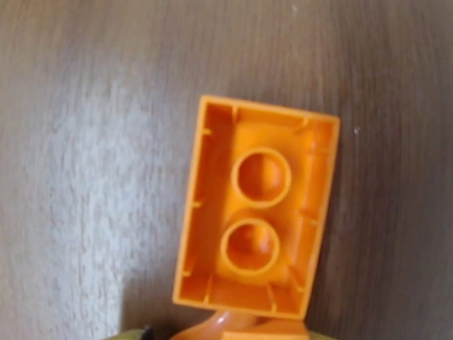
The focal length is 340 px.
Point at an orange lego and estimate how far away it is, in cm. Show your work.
Position in the image: (261, 168)
Edges: (242, 310), (271, 105)
Span in the image = √((271 − 242)² + (310 − 105)²) = 207 px
Real span ≈ 4.7 cm
Depth = focal length × real span / span in the image = 340 × 4.7 / 207 = 7.7 cm
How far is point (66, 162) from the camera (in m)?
0.097
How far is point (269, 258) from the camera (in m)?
0.076
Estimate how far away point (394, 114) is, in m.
0.094
